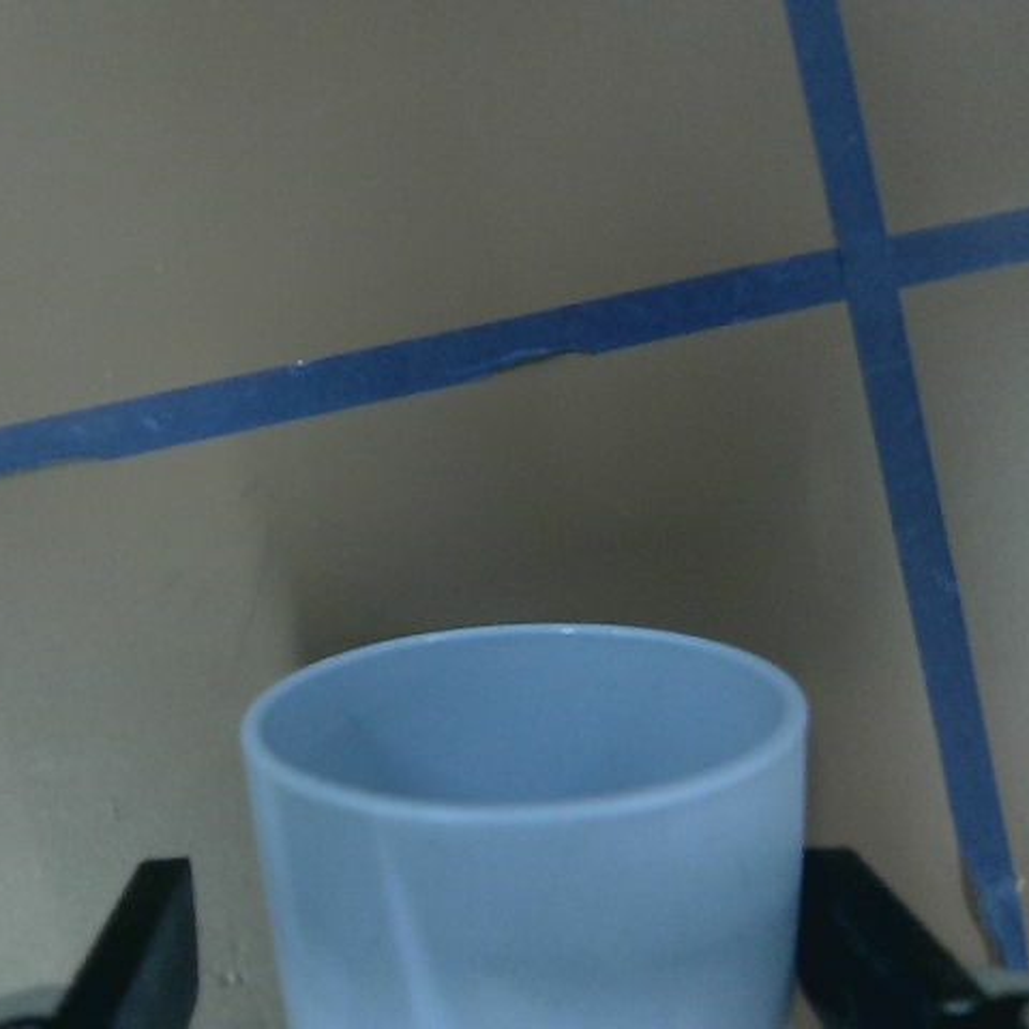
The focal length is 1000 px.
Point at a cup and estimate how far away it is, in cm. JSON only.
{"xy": [528, 826], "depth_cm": 11.7}
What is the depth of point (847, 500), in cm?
18.7
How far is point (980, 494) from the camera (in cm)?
18.9
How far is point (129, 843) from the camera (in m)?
0.181
